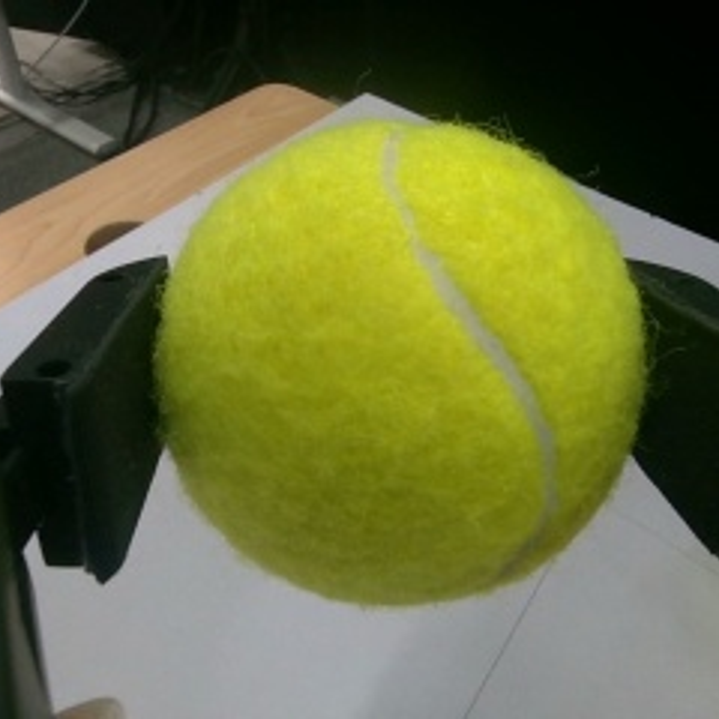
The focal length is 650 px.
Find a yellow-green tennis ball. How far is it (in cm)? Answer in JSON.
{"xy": [396, 360], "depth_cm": 7.4}
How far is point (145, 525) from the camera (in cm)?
27.2
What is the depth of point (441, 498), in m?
0.077
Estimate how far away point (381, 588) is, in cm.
8.7
